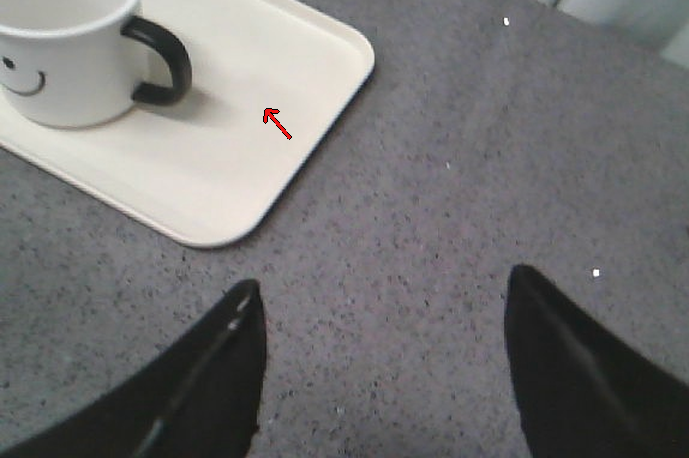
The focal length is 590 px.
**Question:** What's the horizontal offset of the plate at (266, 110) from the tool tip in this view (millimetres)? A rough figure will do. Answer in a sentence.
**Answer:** To be in line with the plate at (266, 110), the fingertips should slide 85 millimeters to the left.

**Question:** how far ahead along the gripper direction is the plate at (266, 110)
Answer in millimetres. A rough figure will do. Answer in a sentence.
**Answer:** For the fingertips to be even with the plate at (266, 110), the arm must advance 298 millimeters.

